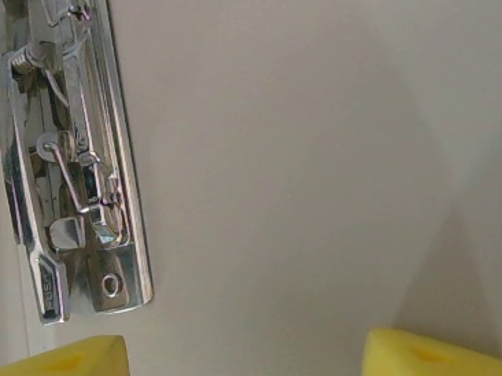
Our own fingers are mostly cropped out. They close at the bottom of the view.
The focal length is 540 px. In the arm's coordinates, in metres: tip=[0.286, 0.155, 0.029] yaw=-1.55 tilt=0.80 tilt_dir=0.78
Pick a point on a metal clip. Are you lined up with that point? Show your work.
Metal clip: at (62, 128)
Where the gripper would land, going straight down: (288, 342)
Offset right in the picture ≈ -0.056 m
Offset up in the picture ≈ 0.047 m
Picture right, in the arm's axes = (cos(yaw), sin(yaw)) = (cos(-1.55), sin(-1.55)) = (0.021, -1.000)
Picture up, in the arm's axes = (-sin(yaw), cos(yaw)) = (1.000, 0.021)
Move = offset right × picture right + offset up × picture up = -0.056 × (0.021, -1.000) + 0.047 × (1.000, 0.021) = (0.046, 0.057) m
Target = tip + move = (0.286, 0.155) + (0.046, 0.057) = (0.332, 0.212) m
Distance to move = √(0.046² + 0.057²) = 0.073 m
Lined up (within 0.02 m)? 0.073 ≥ 0.02, so no
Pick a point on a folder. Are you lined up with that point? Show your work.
Folder: at (377, 32)
Where the gripper would land, going straight down: (288, 342)
Offset right in the picture ≈ 0.022 m
Offset up in the picture ≈ 0.057 m
Picture right, in the arm's axes = (cos(yaw), sin(yaw)) = (cos(-1.55), sin(-1.55)) = (0.021, -1.000)
Picture up, in the arm's axes = (-sin(yaw), cos(yaw)) = (1.000, 0.021)
Move = offset right × picture right + offset up × picture up = 0.022 × (0.021, -1.000) + 0.057 × (1.000, 0.021) = (0.057, -0.021) m
Target = tip + move = (0.286, 0.155) + (0.057, -0.021) = (0.343, 0.134) m
Distance to move = √(0.057² + (-0.021)²) = 0.061 m
Lined up (within 0.02 m)? 0.061 ≥ 0.02, so no
